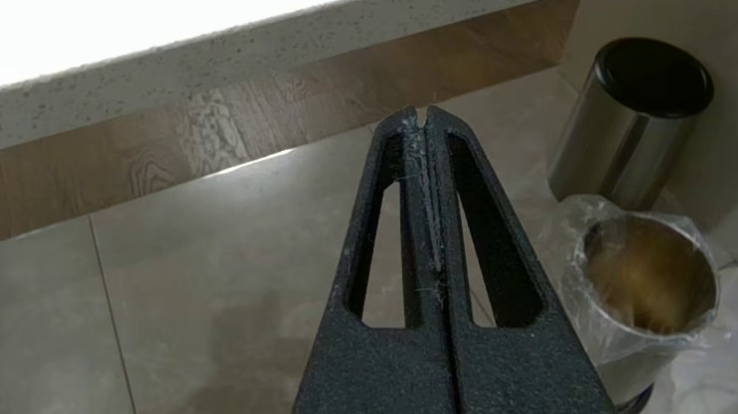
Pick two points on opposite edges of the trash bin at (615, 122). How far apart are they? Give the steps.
Real size ≈ 19.4 cm
Opposite edges: (575, 105), (679, 150)
Size in the image = √((679 - 575)² + (150 - 105)²) = 113 px
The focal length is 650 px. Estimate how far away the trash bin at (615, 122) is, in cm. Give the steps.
Distance = focal length × real size / size in the image = 650 × 19.4 / 113 = 111.6 cm
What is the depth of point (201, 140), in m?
1.413
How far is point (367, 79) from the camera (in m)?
1.570
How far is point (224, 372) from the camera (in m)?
1.069
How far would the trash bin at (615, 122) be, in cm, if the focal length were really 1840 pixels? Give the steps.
Distance = focal length × real size / size in the image = 1840 × 19.4 / 113 = 315.9 cm
